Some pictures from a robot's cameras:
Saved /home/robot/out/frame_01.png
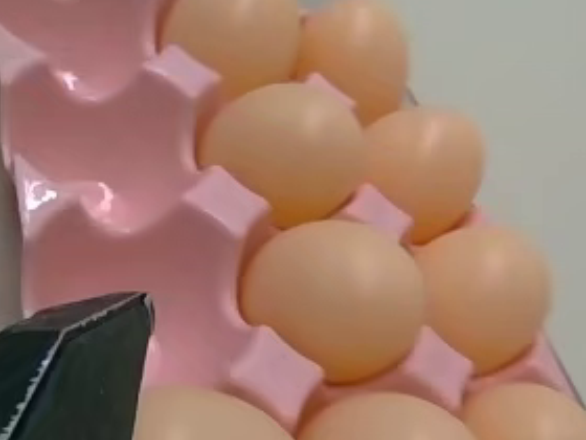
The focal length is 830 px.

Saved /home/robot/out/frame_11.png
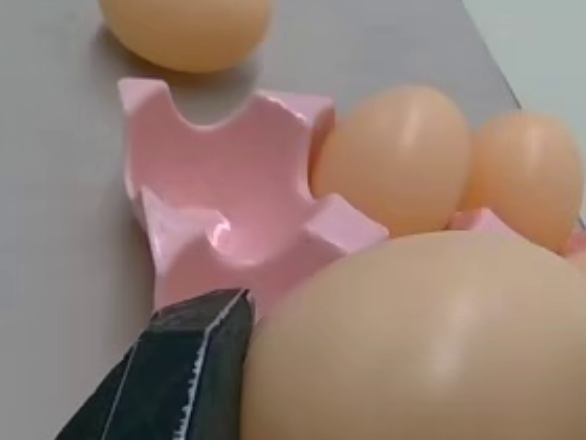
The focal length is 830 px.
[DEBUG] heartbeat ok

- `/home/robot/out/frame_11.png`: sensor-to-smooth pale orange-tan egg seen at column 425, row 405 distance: 7.9 cm
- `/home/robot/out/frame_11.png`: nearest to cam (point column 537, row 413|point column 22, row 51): point column 537, row 413
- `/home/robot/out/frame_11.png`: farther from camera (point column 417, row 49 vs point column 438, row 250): point column 417, row 49
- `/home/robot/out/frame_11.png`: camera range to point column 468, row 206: 23.0 cm
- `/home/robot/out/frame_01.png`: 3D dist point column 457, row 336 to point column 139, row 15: 13.0 cm
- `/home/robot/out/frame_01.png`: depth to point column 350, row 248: 19.0 cm
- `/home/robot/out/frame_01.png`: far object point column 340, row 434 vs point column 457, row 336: point column 457, row 336
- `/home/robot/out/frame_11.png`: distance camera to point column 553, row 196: 23.4 cm
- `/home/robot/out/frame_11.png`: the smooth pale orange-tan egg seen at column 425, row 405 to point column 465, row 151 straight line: 15.9 cm
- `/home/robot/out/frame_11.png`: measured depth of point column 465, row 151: 22.9 cm
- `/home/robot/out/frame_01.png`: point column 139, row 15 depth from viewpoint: 24.9 cm
